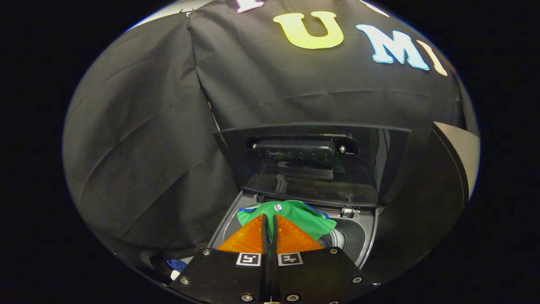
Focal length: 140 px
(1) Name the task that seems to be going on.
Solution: Handling a green cloth item
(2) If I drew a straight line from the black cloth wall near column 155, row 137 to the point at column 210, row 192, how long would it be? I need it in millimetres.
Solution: about 454 mm
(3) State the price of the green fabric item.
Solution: I can't tell its price from the photo.
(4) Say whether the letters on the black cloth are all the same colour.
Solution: No, their colours differ
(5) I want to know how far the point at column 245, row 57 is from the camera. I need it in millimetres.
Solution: about 549 mm
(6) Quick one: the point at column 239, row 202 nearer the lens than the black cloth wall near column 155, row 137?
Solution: yes
